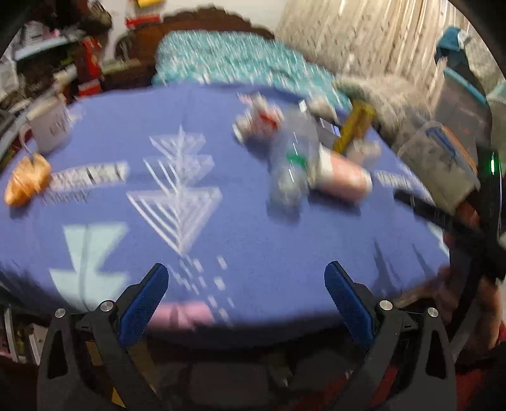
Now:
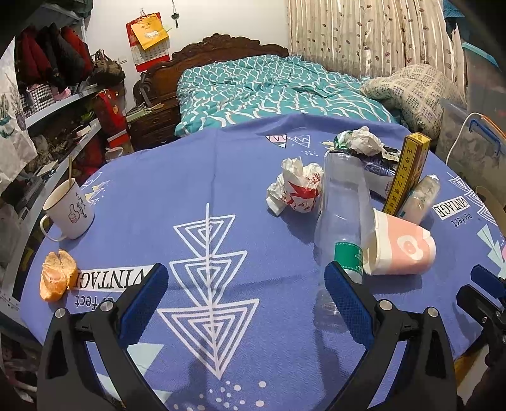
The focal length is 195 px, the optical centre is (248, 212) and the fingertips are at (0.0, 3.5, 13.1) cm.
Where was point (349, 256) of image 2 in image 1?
[299, 160]
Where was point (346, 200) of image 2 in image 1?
[299, 132]
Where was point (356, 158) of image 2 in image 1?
[312, 117]
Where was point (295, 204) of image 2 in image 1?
[257, 128]
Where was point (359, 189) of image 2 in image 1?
[309, 129]
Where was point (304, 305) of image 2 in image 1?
[259, 198]
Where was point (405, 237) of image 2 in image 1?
[345, 166]
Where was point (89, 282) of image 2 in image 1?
[58, 182]
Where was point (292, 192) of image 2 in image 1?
[257, 117]
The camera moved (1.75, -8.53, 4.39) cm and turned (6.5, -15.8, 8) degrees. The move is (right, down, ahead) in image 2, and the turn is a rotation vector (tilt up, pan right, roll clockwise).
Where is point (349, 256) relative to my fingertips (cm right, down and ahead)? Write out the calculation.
Same point in image 1: (299, 160)
Lens distortion: too large to triangulate
Depth by eye ~ 14.3 cm
Right of the camera ~ 8.4 cm
Down from the camera ~ 3.6 cm
From the fingertips = (right, down, depth) - fingertips = (8.4, 3.6, 14.3) - (0.0, 3.5, 13.1) = (8.4, 0.1, 1.2) cm
If I closed now, would that point be between the fingertips? no
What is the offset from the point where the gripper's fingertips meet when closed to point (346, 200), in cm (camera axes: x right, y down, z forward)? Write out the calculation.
Same point in image 1: (299, 132)
Lens distortion: too large to triangulate
Depth by eye ~ 18.3 cm
Right of the camera ~ 10.1 cm
Down from the camera ~ -1.2 cm
From the fingertips = (right, down, depth) - fingertips = (10.1, -1.2, 18.3) - (0.0, 3.5, 13.1) = (10.1, -4.7, 5.2) cm
If I closed now, would that point be between the fingertips? no
